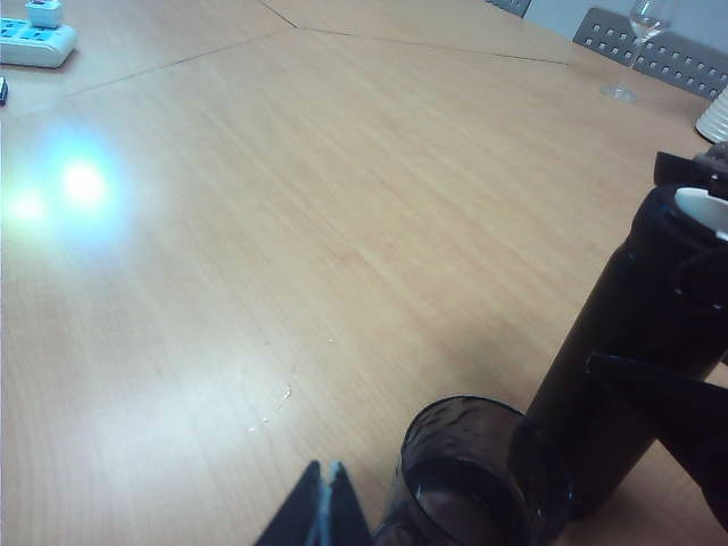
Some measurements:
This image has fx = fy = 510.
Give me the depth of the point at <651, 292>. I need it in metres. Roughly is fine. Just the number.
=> 0.22
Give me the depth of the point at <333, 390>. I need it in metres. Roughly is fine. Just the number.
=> 0.37
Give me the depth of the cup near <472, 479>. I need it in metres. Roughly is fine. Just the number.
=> 0.29
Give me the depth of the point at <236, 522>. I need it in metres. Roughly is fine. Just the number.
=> 0.29
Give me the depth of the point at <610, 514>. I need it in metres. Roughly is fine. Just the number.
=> 0.32
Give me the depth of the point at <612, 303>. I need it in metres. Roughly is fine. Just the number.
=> 0.24
